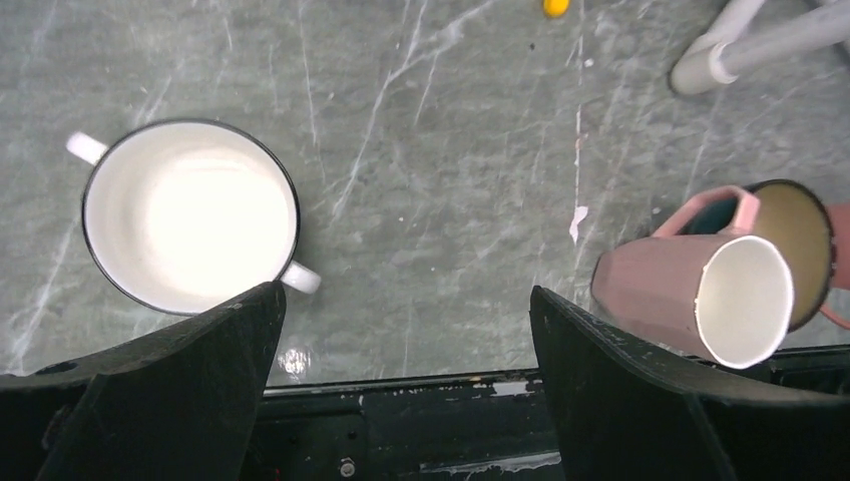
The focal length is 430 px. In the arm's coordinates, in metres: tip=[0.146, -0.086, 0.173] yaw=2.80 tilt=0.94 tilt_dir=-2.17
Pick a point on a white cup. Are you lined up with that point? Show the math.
White cup: pixel (192, 215)
Spot straight below the gripper: (339, 268)
Error right in the image: about -0.093 m
Error up in the image: about 0.034 m
Image right, in the arm's axes = (cos(yaw), sin(yaw)) = (cos(2.80), sin(2.80)) = (-0.942, 0.335)
Image up, in the arm's axes = (-sin(yaw), cos(yaw)) = (-0.335, -0.942)
Move = error right * image right + error up * image up = -0.093 * (-0.942, 0.335) + 0.034 * (-0.335, -0.942) = (0.076, -0.063) m
New position = tip + move = (0.146, -0.086) + (0.076, -0.063) = (0.222, -0.149) m
Length of the move = sqrt(0.076^2 + (-0.063)^2) = 0.099 m
Lined up (within 0.02 m)? 0.099 >= 0.02, so no
